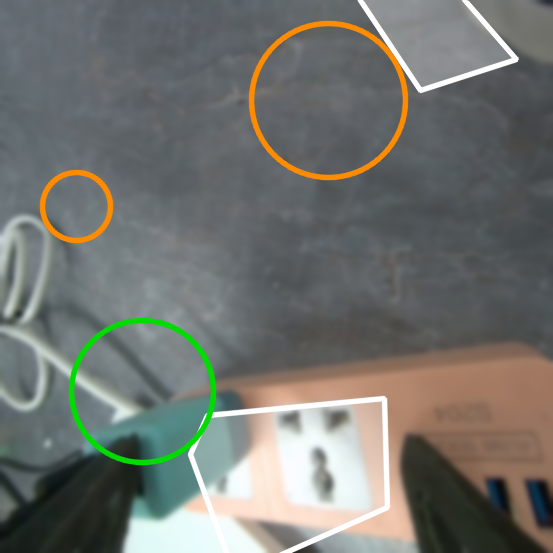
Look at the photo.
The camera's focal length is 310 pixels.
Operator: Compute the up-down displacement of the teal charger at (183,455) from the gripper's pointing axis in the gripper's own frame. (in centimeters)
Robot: Down 0.7 centimetres
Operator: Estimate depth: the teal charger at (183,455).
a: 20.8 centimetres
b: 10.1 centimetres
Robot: b
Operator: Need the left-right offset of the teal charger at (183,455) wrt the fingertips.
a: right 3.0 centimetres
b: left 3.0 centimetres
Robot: b
